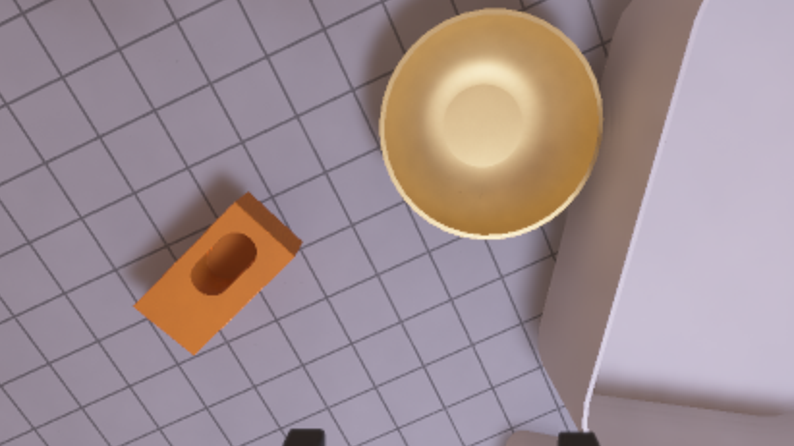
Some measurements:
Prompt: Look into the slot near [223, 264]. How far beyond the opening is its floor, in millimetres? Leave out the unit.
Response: 37

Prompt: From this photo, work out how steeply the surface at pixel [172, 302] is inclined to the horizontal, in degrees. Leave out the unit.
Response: 0

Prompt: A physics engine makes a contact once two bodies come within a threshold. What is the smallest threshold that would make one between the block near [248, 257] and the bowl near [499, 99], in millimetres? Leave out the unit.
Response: 83

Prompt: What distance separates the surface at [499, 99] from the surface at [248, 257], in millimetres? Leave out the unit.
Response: 214

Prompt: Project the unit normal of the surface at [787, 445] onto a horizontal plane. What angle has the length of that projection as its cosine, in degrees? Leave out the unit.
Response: 0

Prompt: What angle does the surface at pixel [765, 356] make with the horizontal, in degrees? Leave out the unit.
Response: 0

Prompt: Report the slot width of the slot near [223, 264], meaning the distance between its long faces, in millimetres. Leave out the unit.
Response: 26

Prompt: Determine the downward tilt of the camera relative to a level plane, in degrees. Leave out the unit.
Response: 77

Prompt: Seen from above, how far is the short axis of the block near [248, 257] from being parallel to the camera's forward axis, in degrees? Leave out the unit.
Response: 44

